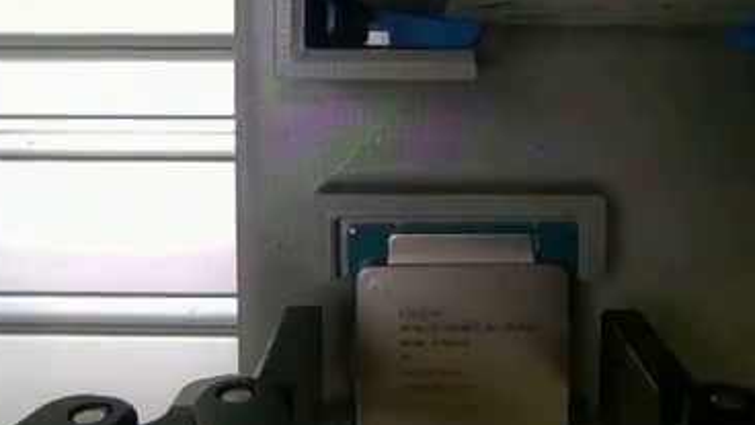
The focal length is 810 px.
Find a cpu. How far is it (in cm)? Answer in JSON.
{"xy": [464, 354], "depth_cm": 15.8}
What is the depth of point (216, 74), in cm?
17.5
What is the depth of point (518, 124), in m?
0.167
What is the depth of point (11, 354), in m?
0.181
